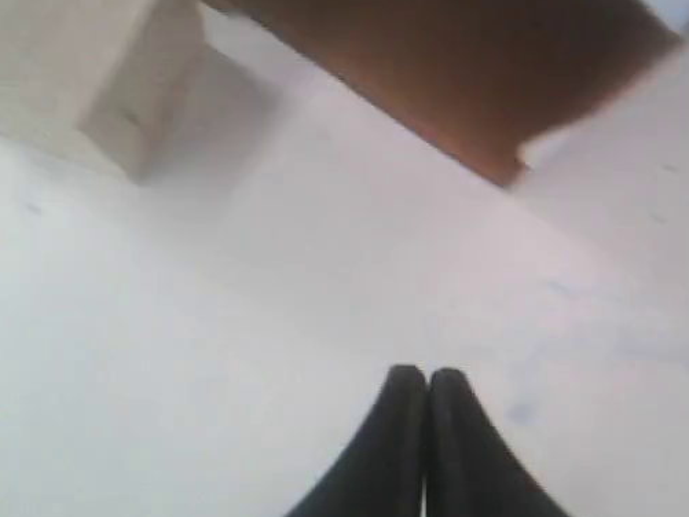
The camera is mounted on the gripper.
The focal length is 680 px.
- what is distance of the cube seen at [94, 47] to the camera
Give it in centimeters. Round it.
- I'd estimate 19 centimetres.
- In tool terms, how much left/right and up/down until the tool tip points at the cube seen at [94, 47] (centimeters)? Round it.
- Move 10 centimetres to the left and 6 centimetres up.
